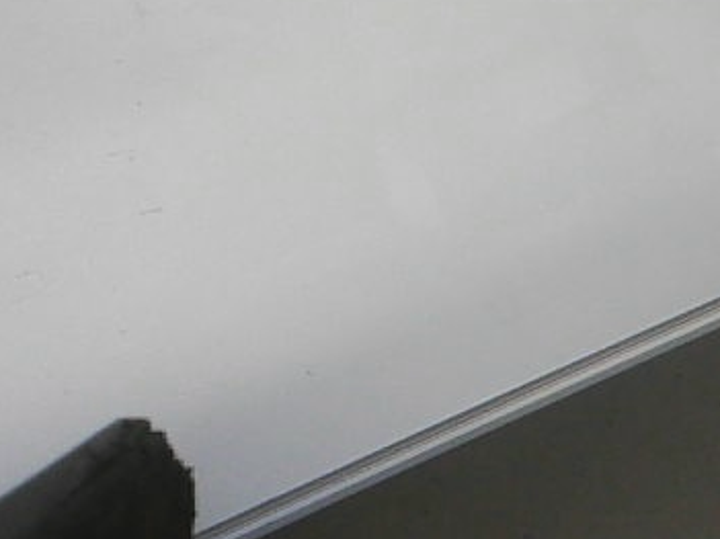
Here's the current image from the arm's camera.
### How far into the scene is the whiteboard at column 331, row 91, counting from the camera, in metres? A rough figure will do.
around 0.34 metres

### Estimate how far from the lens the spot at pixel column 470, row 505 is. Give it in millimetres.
around 1095 millimetres

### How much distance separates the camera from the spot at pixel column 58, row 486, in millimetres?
around 98 millimetres

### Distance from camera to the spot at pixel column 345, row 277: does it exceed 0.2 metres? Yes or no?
yes

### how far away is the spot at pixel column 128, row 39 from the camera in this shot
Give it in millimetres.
around 318 millimetres

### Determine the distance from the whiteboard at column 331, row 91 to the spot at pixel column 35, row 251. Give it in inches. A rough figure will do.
around 4 inches

